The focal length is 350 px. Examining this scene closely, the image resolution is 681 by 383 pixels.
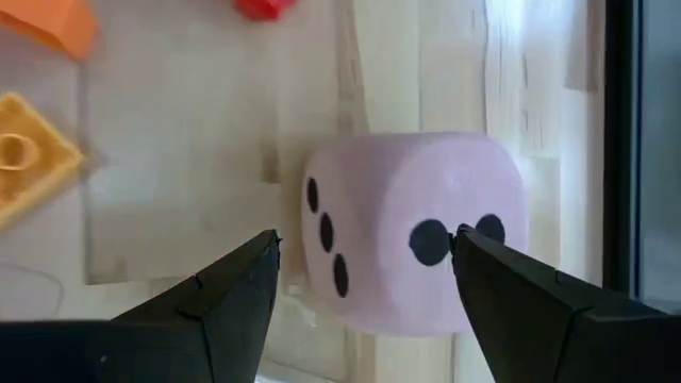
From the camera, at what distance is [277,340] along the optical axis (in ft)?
0.61

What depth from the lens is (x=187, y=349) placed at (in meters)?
0.05

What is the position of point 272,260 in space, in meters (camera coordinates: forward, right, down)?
(0.097, -0.018, 0.020)

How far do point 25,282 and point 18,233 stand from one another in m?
0.02

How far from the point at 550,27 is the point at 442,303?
247 mm

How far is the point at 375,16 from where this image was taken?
205 mm

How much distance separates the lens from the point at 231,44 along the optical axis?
0.17 meters

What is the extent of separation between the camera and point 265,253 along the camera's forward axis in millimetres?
88

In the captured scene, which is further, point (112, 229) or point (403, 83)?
point (403, 83)

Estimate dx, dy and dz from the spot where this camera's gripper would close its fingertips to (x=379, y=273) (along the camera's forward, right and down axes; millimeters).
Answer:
(11, 4, 11)

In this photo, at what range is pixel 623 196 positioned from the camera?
27.8 centimetres

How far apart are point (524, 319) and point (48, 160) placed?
162mm

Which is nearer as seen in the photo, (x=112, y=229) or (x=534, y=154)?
(x=112, y=229)

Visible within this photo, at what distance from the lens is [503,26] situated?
24.3 cm

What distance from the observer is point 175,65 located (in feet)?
0.54

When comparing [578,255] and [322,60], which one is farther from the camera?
[578,255]

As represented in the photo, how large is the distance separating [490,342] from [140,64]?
17.6 cm

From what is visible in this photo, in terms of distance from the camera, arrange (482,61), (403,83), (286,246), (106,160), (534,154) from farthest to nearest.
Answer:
(534,154) → (482,61) → (403,83) → (286,246) → (106,160)

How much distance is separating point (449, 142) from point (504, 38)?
167 millimetres

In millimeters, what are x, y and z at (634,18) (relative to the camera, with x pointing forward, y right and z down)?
(271, 234, -134)

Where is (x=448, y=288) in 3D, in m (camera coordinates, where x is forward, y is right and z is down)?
(0.129, 0.041, 0.037)

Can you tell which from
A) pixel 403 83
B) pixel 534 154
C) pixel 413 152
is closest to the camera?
pixel 413 152

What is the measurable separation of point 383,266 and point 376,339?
110mm

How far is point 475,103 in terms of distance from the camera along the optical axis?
0.769ft

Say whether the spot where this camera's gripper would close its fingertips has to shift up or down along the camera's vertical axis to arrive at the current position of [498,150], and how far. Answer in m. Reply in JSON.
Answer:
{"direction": "up", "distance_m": 0.034}

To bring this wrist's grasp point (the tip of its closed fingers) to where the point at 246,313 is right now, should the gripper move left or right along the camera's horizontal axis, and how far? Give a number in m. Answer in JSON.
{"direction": "left", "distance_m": 0.031}

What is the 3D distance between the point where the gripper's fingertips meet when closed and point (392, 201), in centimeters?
1.8
